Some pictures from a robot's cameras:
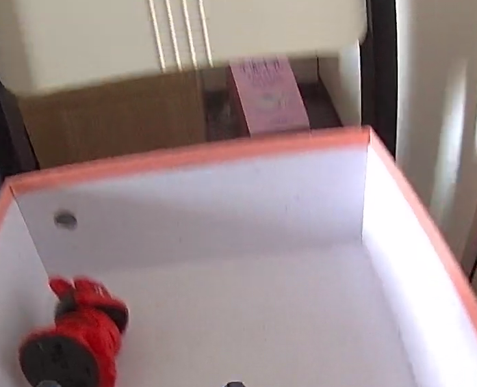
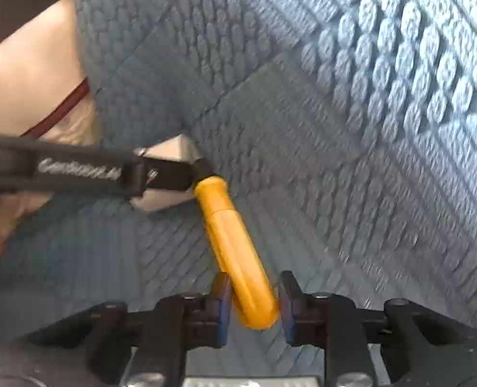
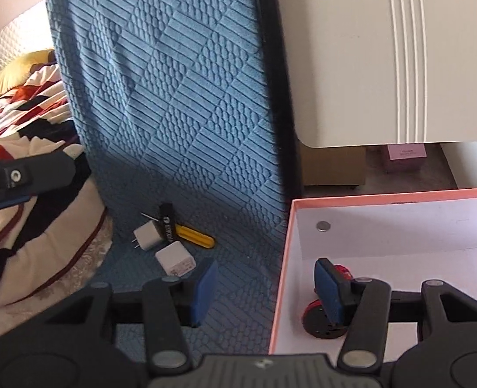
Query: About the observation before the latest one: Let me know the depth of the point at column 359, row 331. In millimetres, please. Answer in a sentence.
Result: Looking through the camera, the point at column 359, row 331 is about 76 mm away.
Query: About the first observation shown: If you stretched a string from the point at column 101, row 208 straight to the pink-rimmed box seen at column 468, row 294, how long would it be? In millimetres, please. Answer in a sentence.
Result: The real-world distance between the point at column 101, row 208 and the pink-rimmed box seen at column 468, row 294 is approximately 281 mm.
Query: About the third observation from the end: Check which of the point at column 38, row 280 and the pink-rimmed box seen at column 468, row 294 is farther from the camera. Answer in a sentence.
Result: When the point at column 38, row 280 and the pink-rimmed box seen at column 468, row 294 are compared by camera distance, the farther is the point at column 38, row 280.
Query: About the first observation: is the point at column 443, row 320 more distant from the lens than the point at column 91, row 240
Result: Nope.
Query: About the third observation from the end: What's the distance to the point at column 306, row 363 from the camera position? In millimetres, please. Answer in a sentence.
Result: The point at column 306, row 363 is at a depth of 376 mm.
